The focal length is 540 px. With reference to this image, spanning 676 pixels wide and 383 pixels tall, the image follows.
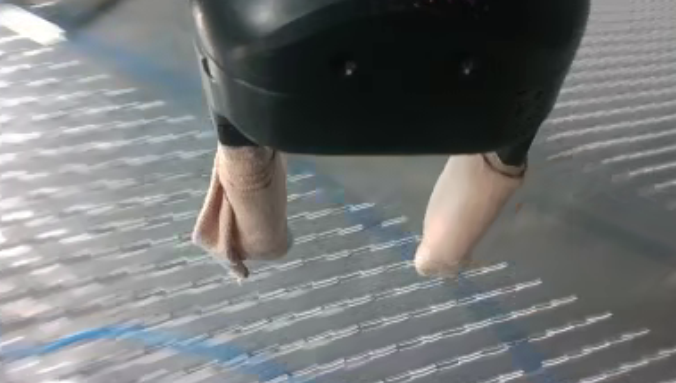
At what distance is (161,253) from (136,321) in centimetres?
3.8

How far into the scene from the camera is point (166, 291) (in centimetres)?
26.0

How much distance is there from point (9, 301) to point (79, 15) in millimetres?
215

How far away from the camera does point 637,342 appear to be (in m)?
0.30

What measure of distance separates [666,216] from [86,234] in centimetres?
36.0

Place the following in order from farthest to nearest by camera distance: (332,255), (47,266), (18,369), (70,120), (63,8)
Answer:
(63,8)
(70,120)
(332,255)
(47,266)
(18,369)

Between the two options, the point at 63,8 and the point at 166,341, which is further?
the point at 63,8

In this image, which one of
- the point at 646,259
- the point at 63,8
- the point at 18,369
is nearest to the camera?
the point at 18,369

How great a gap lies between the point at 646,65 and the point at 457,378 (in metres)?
0.38

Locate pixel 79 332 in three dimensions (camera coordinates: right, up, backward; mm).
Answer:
(-115, -63, -239)

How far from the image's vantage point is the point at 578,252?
33.1 cm

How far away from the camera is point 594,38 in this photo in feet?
1.66

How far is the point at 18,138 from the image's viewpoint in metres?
0.30

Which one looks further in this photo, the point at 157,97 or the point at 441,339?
the point at 157,97

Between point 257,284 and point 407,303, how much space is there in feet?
0.26

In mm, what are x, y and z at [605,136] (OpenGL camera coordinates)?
(200, 41, -412)

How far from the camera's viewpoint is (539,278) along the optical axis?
312 mm

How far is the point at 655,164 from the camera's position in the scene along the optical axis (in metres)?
0.40

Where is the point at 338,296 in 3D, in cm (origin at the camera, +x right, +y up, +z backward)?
(0.0, -5.4, -27.7)

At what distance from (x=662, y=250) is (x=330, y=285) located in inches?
8.66

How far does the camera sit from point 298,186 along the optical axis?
12.53 inches

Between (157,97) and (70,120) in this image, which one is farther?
(157,97)

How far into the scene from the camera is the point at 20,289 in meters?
0.24
